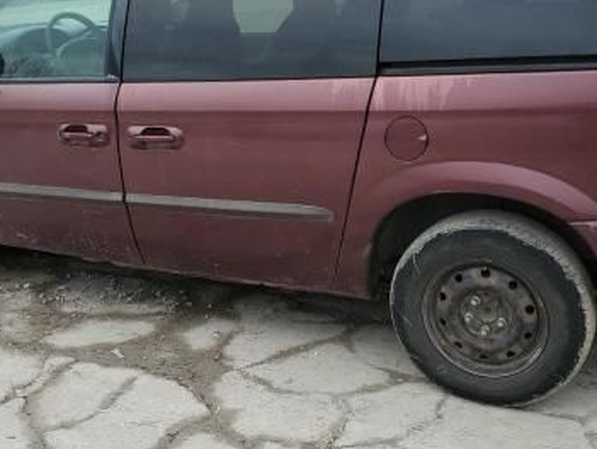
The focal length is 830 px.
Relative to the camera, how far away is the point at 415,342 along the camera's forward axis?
302 centimetres

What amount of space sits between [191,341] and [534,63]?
6.03 ft

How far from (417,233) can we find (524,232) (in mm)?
452

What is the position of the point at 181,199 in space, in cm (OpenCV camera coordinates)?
(-47, -10, 330)

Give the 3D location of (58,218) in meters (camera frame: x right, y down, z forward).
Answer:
(-1.06, -0.03, 3.67)

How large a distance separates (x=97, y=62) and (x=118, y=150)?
0.39m

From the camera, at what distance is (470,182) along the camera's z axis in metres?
2.72

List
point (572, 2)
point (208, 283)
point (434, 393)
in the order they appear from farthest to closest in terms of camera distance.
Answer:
point (208, 283), point (434, 393), point (572, 2)

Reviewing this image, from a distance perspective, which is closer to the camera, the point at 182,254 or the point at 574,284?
the point at 574,284

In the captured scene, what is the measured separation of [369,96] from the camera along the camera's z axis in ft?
9.28

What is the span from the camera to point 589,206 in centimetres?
260

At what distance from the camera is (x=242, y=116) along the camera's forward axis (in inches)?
120

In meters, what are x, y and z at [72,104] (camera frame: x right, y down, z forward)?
(-0.94, -0.50, 3.42)

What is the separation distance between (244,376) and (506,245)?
45.9 inches

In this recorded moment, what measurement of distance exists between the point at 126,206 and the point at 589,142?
1.85 metres

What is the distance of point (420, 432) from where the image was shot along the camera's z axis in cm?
284

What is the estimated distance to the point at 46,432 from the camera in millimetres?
2935

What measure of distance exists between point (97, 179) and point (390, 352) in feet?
4.64

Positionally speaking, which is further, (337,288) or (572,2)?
(337,288)

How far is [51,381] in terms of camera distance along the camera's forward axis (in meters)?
3.27

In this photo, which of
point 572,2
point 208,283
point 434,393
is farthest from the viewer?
point 208,283

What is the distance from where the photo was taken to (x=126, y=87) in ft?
10.8
